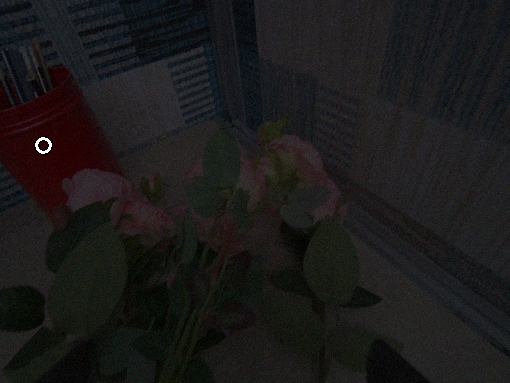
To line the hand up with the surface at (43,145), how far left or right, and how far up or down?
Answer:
20.0 cm to the left, 2.1 cm up.
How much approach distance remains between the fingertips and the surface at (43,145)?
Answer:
Approximately 20.0 cm.
